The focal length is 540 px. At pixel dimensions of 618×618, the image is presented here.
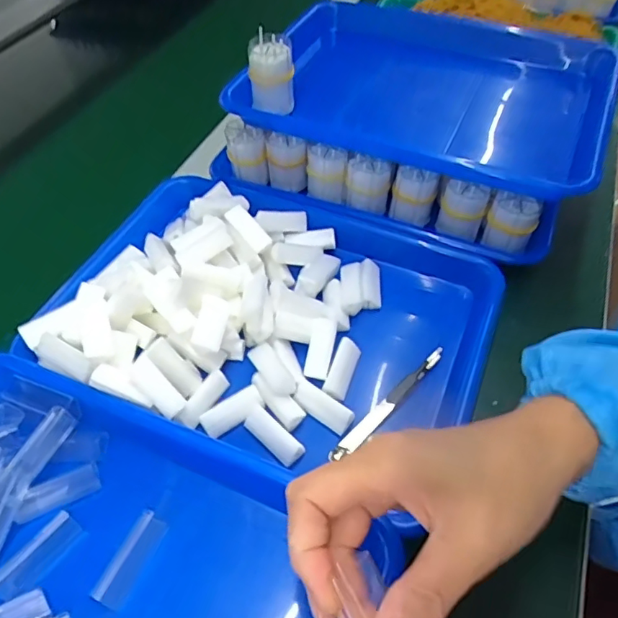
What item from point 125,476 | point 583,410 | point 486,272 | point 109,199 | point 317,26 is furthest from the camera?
point 109,199

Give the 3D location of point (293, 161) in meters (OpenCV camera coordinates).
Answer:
(-0.015, -0.140, 0.512)

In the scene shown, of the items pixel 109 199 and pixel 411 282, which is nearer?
pixel 411 282

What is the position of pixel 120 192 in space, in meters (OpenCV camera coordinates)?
(-0.425, -0.262, 1.211)

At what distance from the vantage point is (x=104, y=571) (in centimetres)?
32.5

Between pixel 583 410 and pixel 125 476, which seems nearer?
pixel 583 410

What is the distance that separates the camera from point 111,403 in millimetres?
368

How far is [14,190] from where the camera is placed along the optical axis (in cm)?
102.5

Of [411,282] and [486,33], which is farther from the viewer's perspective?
[486,33]

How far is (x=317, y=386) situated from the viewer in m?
0.399

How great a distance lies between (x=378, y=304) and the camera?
0.449 metres

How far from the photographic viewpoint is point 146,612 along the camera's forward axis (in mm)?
312

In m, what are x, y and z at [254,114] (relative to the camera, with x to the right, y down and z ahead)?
(-0.049, -0.175, 0.482)

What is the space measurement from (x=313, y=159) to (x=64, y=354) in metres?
0.271

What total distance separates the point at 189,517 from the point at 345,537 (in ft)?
0.466

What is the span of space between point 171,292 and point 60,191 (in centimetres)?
87.9

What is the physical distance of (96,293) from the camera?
404 mm

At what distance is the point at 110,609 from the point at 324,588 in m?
0.168

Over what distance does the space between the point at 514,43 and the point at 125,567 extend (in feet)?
1.964

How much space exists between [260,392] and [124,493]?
11.1 cm

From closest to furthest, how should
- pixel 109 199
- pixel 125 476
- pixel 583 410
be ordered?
1. pixel 583 410
2. pixel 125 476
3. pixel 109 199

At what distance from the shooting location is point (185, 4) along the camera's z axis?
1.112 meters

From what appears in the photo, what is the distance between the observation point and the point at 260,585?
320mm
